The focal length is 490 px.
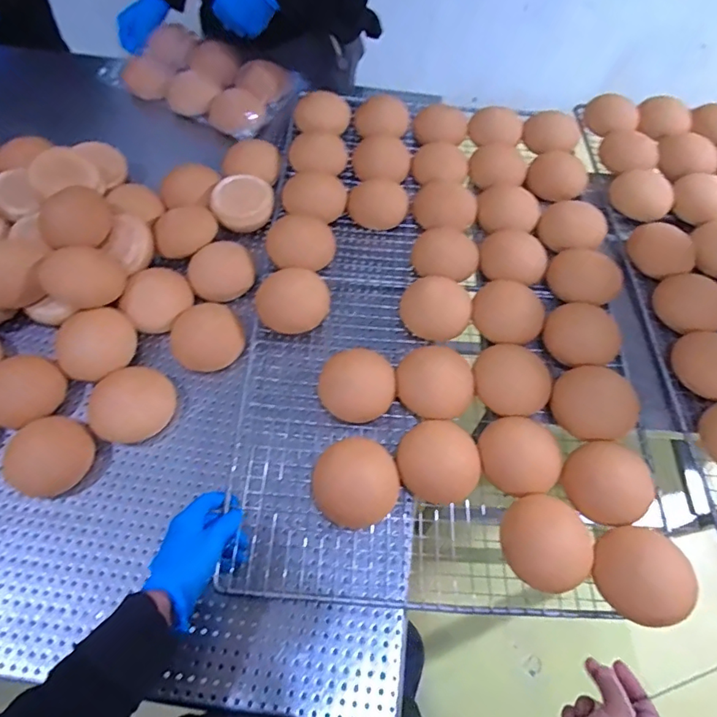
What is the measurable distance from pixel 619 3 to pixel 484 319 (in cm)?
200.8

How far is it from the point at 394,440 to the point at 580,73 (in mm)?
2173

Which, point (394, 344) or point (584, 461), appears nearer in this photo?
point (584, 461)

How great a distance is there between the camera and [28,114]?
2.846 feet

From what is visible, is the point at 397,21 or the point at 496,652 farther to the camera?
the point at 397,21

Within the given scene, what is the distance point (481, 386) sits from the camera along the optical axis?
0.65 meters

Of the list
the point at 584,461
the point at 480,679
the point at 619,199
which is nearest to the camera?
the point at 584,461

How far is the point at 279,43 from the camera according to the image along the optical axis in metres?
0.98

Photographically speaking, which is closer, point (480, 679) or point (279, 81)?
point (279, 81)

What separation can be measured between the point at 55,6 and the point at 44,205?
736 mm

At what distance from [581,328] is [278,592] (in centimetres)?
51.2

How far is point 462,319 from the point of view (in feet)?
2.28

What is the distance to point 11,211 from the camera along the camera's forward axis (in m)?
0.75

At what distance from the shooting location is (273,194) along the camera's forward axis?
795 millimetres

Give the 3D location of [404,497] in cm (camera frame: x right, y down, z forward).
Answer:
(5.7, 17.2, 60.0)

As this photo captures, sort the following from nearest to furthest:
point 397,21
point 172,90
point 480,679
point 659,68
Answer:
point 172,90 → point 480,679 → point 397,21 → point 659,68

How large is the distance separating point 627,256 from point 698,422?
0.923 feet

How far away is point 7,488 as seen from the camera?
596 millimetres

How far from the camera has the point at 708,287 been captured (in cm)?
72.5

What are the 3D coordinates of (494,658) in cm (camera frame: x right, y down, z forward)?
(34.2, 75.5, 122.6)

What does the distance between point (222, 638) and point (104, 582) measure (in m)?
0.15

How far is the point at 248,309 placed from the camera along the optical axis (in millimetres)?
715

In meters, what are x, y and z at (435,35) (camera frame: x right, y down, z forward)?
(0.294, -1.233, 1.861)
